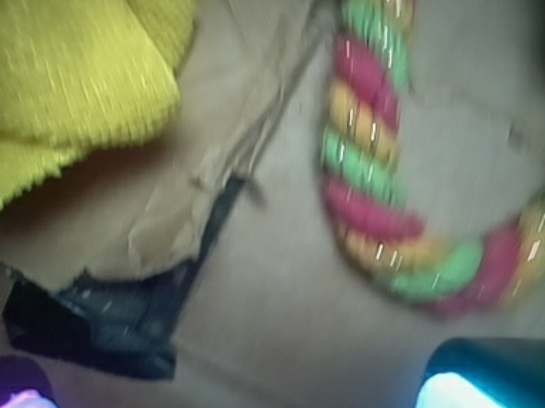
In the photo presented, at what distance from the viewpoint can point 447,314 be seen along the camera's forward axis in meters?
0.13

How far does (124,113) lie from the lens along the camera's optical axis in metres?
0.09

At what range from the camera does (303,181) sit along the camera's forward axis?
0.13 meters

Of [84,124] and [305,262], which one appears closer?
[84,124]

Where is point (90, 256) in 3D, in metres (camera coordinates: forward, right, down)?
(0.120, -0.048, 0.014)

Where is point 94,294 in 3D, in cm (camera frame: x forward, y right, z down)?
(12.0, -4.7, 2.4)

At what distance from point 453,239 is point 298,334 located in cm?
4.9

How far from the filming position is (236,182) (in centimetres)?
12.2

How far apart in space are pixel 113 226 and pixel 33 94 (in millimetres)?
46

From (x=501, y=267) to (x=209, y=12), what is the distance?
99 mm

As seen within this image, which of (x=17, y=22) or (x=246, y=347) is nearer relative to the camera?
(x=17, y=22)

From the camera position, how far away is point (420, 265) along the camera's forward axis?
0.11m

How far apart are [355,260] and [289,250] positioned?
0.058 ft

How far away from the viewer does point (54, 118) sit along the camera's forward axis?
0.09 m

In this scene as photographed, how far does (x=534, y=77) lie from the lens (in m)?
0.13

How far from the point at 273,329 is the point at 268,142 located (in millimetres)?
51

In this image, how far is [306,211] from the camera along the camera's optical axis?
128mm

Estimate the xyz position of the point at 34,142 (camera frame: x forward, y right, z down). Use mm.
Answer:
(91, -48, -13)

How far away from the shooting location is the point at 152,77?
0.309ft

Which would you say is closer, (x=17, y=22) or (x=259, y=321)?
(x=17, y=22)

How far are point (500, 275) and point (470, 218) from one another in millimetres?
20
